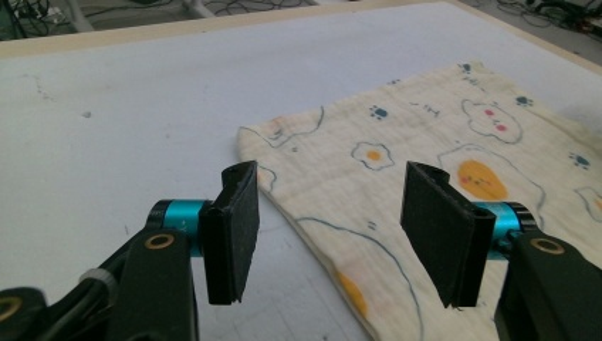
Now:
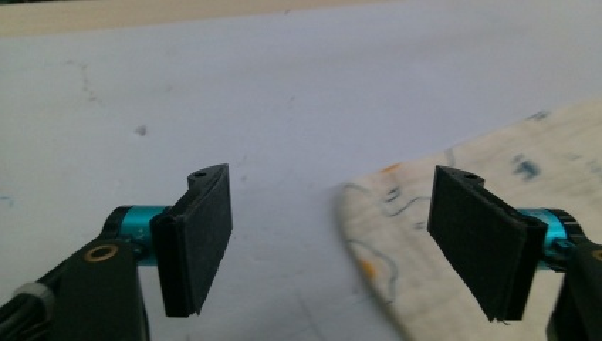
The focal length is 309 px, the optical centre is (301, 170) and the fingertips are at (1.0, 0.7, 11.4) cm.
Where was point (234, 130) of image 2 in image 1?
[161, 109]
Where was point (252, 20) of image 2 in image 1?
[175, 39]
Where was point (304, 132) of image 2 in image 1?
[213, 104]
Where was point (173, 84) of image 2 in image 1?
[111, 84]
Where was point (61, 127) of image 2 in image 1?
[21, 116]
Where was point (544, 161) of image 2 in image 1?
[392, 108]
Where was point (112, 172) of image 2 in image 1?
[65, 141]
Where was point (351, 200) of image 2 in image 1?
[243, 137]
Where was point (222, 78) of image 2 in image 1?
[150, 78]
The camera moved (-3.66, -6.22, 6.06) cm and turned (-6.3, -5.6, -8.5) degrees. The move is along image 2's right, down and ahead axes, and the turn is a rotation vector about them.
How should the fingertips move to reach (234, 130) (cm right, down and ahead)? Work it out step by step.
Same point in image 1: (161, 109)
Lens distortion: small
Without the rotation = (161, 109) rotated by (6.3, 5.6, 8.5) degrees = (205, 58)
Shift in y = 58 - 130 = -72 px
Pixels from centre = 58 - 170 = -112 px
Depth = (focal length · move down - pixels from centre · move ahead) / shift = (309 · (-6.22) - (-112) · 6.06) / (-72) = (-1921.98 - (-678.72)) / (-72) = -1243.26 / (-72) = 17.3 cm
Right of the camera = (x - centre x) · depth / focal length = (234 - 301) · 17.3 / 309 = -3.8 cm
Down from the camera = (y - centre y) · depth / focal length = (130 - 170) · 17.3 / 309 = -2.2 cm
From the fingertips = (right, down, depth) - fingertips = (-3.8, -2.2, 17.3) - (1.0, 0.7, 11.4) = (-4.8, -2.9, 5.9) cm
Is that point where the fingertips would close? no
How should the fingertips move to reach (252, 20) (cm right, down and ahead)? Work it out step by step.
Same point in image 1: (175, 39)
Lens distortion: small
Without the rotation = (175, 39) rotated by (6.3, 5.6, 8.5) degrees = (226, -14)
Shift in y = -14 - 20 = -34 px
Pixels from centre = -14 - 170 = -184 px
Depth = (focal length · move down - pixels from centre · move ahead) / shift = (309 · (-6.22) - (-184) · 6.06) / (-34) = (-1921.98 - (-1115.04)) / (-34) = -806.94 / (-34) = 23.7 cm
Right of the camera = (x - centre x) · depth / focal length = (252 - 301) · 23.7 / 309 = -3.8 cm
Down from the camera = (y - centre y) · depth / focal length = (20 - 170) · 23.7 / 309 = -11.5 cm
From the fingertips = (right, down, depth) - fingertips = (-3.8, -11.5, 23.7) - (1.0, 0.7, 11.4) = (-4.8, -12.2, 12.3) cm
Is that point where the fingertips would close? no
